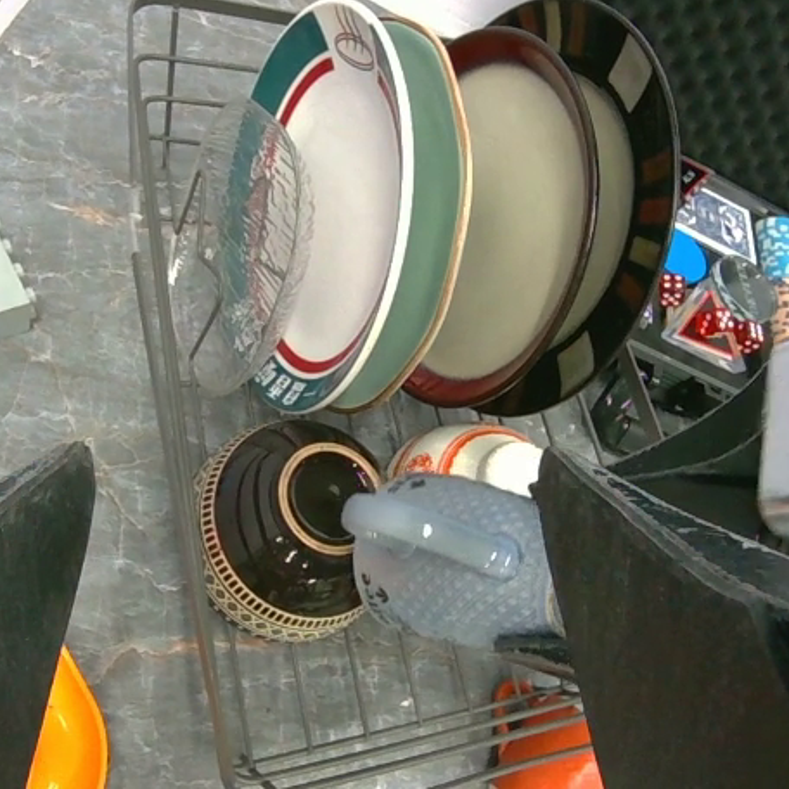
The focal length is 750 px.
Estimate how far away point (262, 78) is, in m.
0.41
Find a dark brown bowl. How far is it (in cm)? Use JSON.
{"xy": [279, 478], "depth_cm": 33.3}
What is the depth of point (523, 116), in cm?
36.5
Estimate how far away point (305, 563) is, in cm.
32.8
